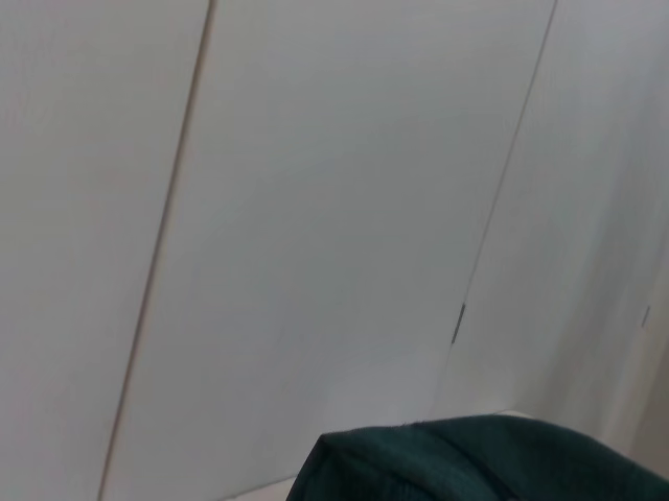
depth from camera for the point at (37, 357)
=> 30.5 centimeters
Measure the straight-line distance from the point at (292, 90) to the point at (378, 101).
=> 8.5 centimeters
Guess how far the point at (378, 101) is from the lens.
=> 43.9 centimeters
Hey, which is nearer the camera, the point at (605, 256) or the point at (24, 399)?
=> the point at (24, 399)
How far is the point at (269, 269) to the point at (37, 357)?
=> 14.9 centimeters
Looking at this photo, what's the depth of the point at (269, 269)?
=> 40.8 centimeters
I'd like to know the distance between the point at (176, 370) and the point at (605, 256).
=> 73.1 centimeters
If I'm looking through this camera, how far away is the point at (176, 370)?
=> 37.4 centimeters
